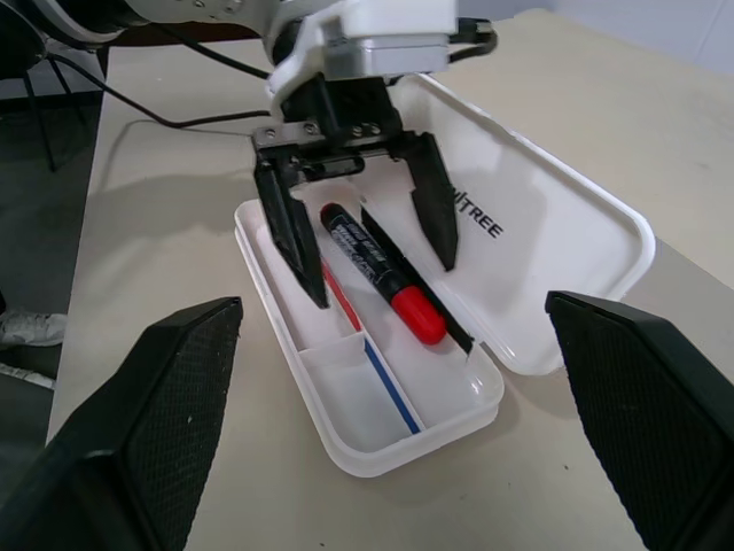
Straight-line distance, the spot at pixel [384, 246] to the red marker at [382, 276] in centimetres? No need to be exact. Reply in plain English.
3 cm or so.
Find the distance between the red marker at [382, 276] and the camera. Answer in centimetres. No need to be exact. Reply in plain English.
26 cm or so.
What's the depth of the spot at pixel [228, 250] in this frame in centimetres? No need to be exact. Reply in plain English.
It's roughly 30 cm from the lens.
